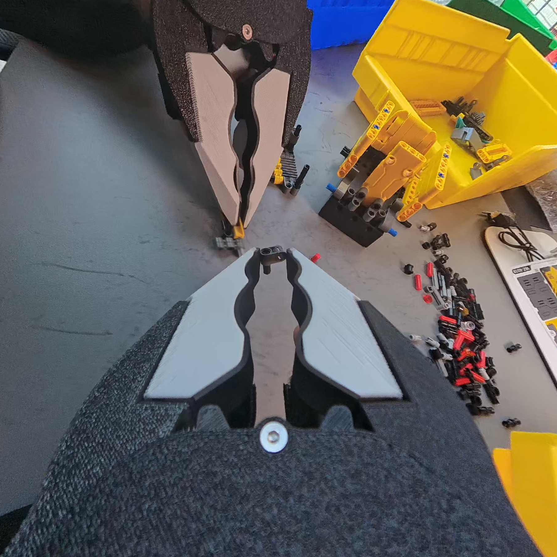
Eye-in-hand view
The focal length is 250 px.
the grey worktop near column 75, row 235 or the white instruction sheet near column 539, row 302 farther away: white instruction sheet
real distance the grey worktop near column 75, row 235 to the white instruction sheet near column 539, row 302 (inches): 17.6
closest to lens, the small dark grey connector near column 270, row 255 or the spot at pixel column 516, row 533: spot at pixel column 516, row 533
